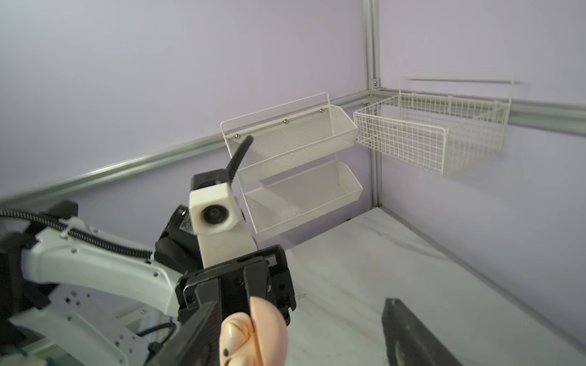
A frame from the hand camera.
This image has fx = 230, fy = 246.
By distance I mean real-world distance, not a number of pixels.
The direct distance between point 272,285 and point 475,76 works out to 52.8cm.
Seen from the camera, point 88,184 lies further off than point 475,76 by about 10.2cm.
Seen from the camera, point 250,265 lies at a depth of 20.2cm.
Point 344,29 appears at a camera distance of 65.1cm.
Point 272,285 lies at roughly 21.8cm from the camera.
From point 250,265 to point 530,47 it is 52.1cm.
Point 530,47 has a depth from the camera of 35.9cm.
